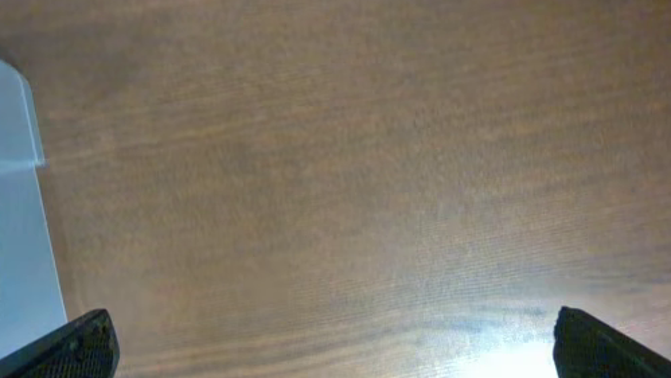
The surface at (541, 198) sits 33 cm from the camera.
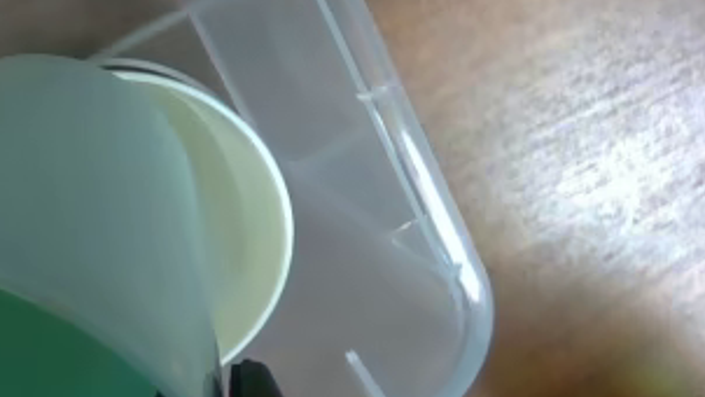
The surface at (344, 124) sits 29 cm from the camera.
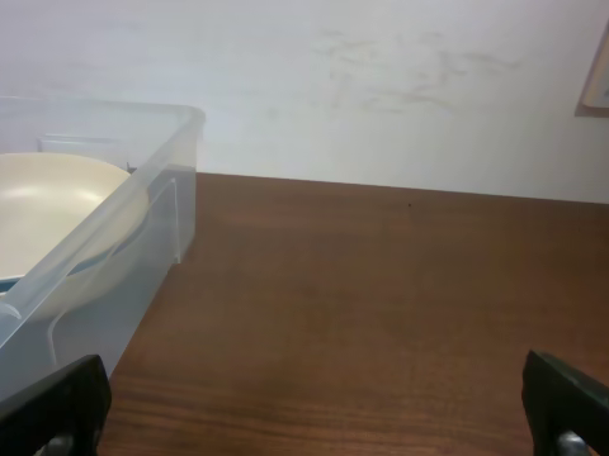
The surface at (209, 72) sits 56 cm from the camera.
